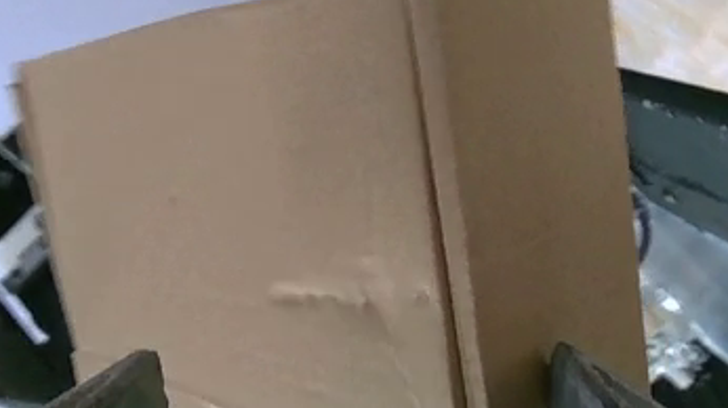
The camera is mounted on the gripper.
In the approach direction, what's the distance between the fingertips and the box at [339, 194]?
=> 1.8 centimeters
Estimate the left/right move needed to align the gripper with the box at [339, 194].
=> Left 0.3 centimeters
